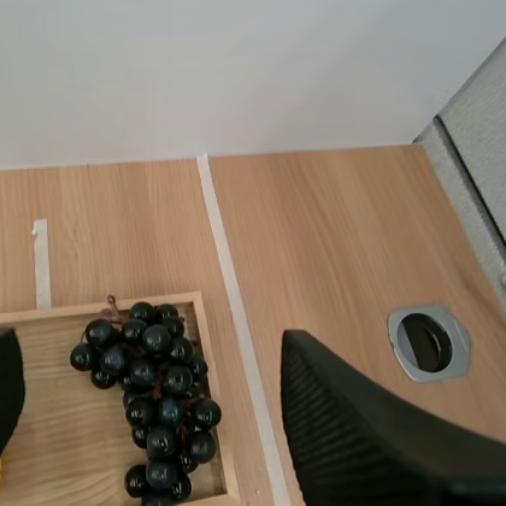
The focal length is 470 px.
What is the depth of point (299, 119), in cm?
46.6
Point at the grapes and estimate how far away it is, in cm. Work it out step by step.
Location: (147, 390)
Edge pixels: (110, 298), (189, 475)
Size in the image = sqrt((189 - 110)^2 + (475 - 298)^2) = 194 px
Real size: about 14.2 cm
Depth = focal length * real size / size in the image = 470 * 14.2 / 194 = 34.4 cm
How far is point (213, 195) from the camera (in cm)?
47.0
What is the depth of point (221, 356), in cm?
39.6
